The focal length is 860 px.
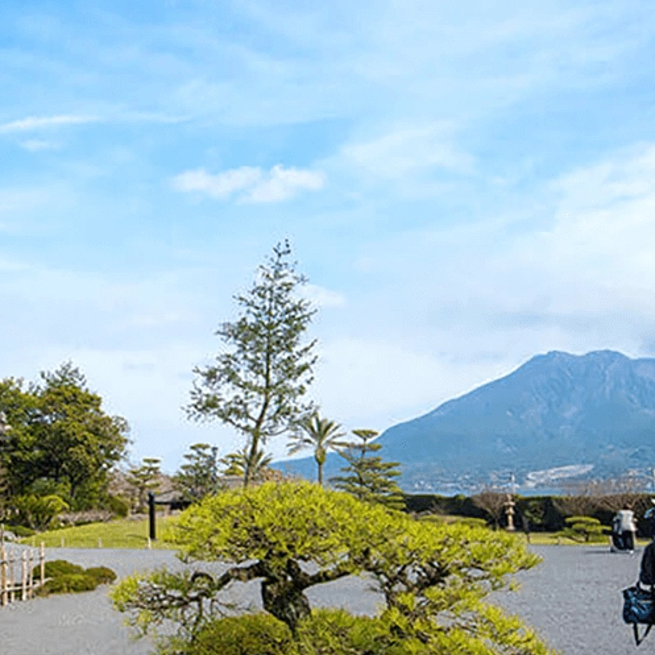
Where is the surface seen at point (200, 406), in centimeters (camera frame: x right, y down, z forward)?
(-481, 307, 3241)

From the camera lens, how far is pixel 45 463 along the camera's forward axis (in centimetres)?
3541

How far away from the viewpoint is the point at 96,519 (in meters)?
34.8

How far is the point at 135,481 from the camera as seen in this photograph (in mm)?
40846

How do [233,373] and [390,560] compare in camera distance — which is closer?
[390,560]

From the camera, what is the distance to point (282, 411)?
106ft

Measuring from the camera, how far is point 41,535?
28696 mm

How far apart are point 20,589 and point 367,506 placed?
11.9 metres

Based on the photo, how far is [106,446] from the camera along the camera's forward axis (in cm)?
3684

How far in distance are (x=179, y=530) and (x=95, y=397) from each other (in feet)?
111

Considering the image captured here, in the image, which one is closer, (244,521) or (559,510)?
(244,521)

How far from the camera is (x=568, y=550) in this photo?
24.0m

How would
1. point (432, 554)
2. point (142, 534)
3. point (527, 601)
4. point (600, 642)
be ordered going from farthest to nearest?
point (142, 534) > point (527, 601) > point (600, 642) > point (432, 554)

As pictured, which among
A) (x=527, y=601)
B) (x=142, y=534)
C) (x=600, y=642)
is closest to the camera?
(x=600, y=642)

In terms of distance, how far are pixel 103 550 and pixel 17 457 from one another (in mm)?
12345

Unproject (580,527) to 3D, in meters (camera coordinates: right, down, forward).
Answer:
(8.24, 6.60, 28.04)

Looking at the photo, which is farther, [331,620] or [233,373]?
[233,373]

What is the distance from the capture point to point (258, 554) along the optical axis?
526cm

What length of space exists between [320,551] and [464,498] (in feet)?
98.3

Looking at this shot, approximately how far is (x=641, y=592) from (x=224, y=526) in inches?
161

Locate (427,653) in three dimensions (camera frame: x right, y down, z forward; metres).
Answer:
(0.60, 1.98, 5.14)

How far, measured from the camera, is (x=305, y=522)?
5094 millimetres

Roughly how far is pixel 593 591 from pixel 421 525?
1183cm
